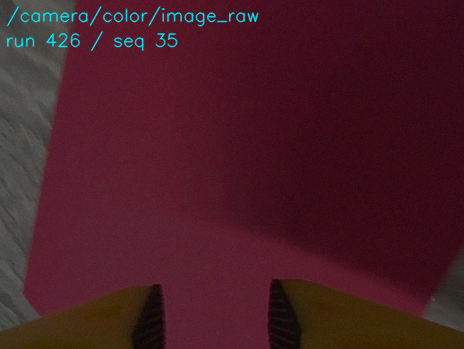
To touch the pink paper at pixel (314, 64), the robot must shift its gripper nineteen millimetres to the right, thirty-nine millimetres up and twenty-four millimetres forward.
